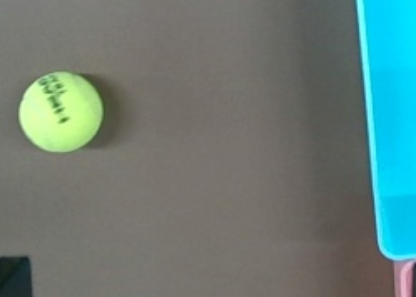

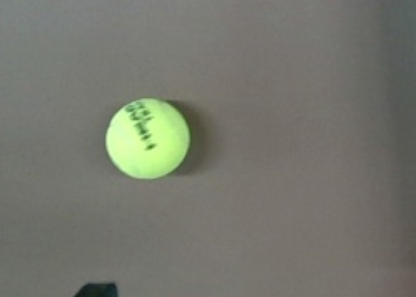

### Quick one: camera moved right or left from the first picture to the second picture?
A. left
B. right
A

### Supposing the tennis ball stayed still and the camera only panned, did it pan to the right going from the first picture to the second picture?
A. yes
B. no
B

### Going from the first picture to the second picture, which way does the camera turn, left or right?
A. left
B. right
A

